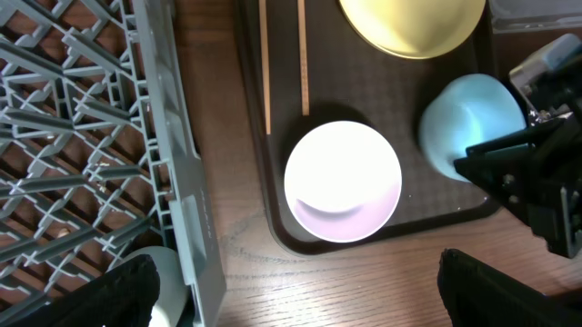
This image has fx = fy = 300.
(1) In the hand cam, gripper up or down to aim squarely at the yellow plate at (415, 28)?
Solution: Up.
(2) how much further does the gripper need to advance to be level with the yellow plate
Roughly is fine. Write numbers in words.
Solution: Three hundred fourteen millimetres.
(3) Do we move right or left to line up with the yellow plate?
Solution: Right.
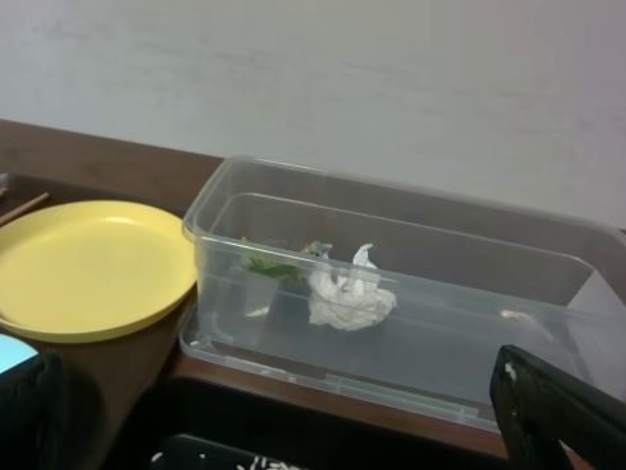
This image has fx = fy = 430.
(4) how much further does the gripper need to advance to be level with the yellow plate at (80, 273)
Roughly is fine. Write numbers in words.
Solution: Two hundred forty-four millimetres.
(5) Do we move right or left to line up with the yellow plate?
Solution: Left.
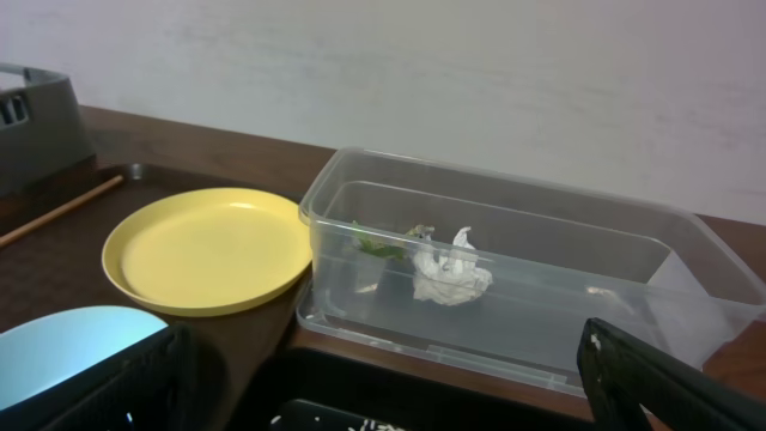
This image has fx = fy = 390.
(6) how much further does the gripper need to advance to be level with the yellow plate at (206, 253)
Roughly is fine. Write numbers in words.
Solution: Two hundred forty-five millimetres.
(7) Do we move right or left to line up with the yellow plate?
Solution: Left.
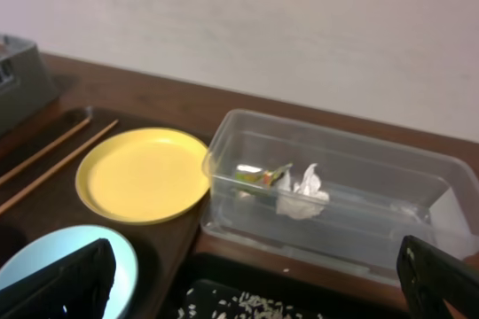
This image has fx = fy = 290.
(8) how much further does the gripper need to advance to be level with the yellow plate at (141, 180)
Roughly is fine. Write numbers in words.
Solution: Two hundred eighty-eight millimetres.
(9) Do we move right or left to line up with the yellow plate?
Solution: Left.
